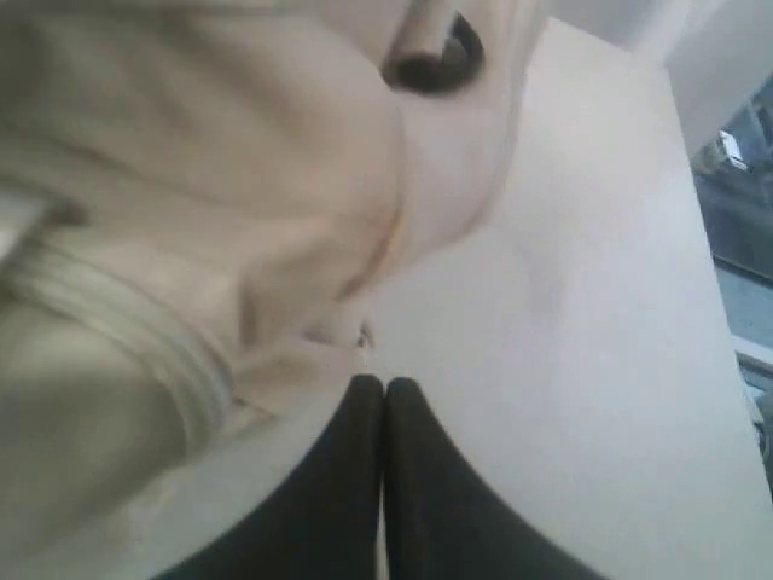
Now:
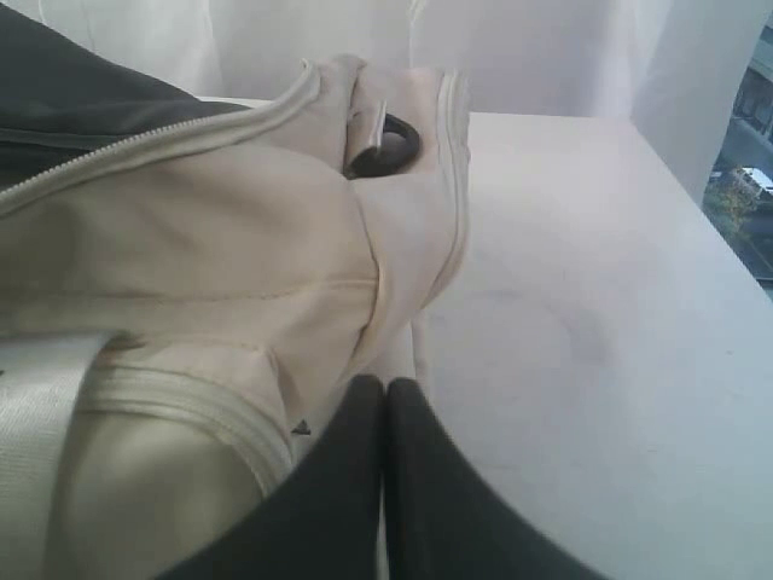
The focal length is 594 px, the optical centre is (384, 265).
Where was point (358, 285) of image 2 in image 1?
[365, 232]
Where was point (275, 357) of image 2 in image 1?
[246, 290]
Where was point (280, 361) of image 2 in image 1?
[250, 297]
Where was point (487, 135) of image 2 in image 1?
hidden
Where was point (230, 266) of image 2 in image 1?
[220, 159]
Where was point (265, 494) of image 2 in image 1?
[193, 445]
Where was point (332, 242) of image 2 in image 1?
[352, 173]
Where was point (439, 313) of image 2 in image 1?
hidden
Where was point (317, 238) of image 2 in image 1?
[334, 162]
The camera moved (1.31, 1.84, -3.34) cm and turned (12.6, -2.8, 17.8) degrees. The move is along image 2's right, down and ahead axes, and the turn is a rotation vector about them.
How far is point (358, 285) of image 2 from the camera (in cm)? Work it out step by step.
Match in image 1: (365, 232)
Lens distortion: small
Without the rotation = (365, 232) rotated by (-12.6, 2.8, -17.8) degrees = (405, 364)
Parallax in y = 364 - 285 = 79 px
Pixels from centre = 364 - 265 = 99 px
Depth = (focal length × move down - pixels from centre × move ahead) / parallax = (594 × 1.84 - 99 × (-3.34)) / 79 = (1092.96 - (-330.66)) / 79 = 1423.62 / 79 = 18.0 cm
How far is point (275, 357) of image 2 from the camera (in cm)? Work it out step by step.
Match in image 1: (246, 290)
Lens distortion: small
Without the rotation = (246, 290) rotated by (-12.6, 2.8, -17.8) degrees = (306, 460)
Parallax in y = 460 - 357 = 103 px
Pixels from centre = 460 - 265 = 195 px
Depth = (focal length × move down - pixels from centre × move ahead) / parallax = (594 × 1.84 - 195 × (-3.34)) / 103 = (1092.96 - (-651.3)) / 103 = 1744.26 / 103 = 16.9 cm
